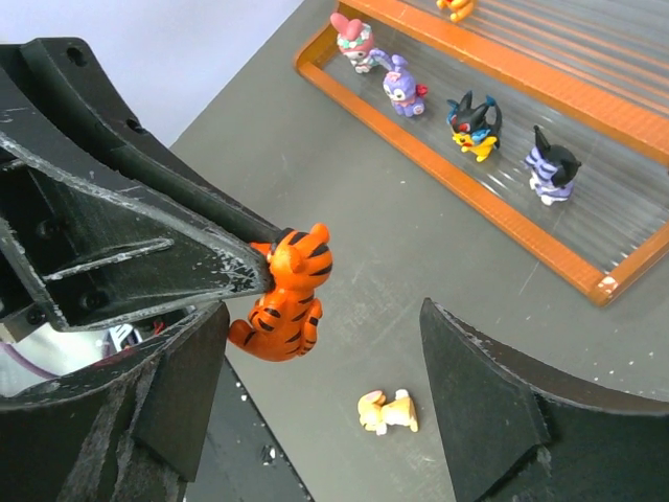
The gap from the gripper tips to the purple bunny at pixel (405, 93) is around 35.4 cm.
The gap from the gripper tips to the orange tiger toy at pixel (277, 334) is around 1.9 cm.
